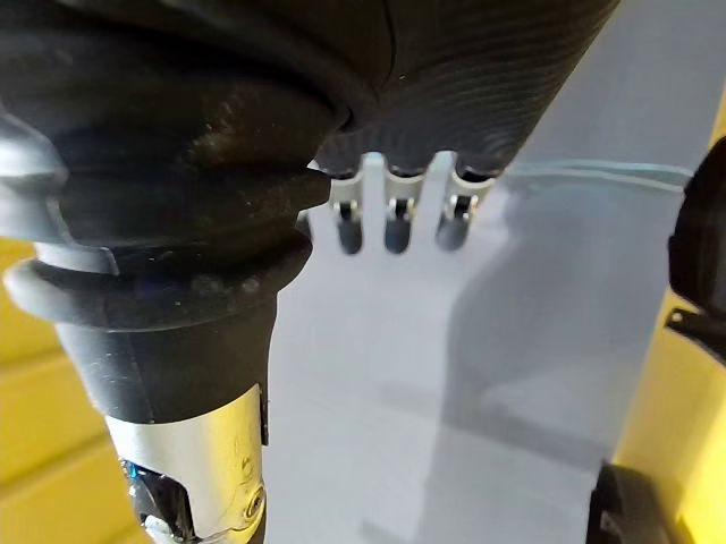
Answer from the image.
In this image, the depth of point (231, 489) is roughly 79 mm.
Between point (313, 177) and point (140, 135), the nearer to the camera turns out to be point (140, 135).
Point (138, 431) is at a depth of 65 mm.
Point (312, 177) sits 67 mm from the camera.
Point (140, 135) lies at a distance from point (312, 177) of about 31 mm.
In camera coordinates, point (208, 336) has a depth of 61 mm.
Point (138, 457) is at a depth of 68 mm.
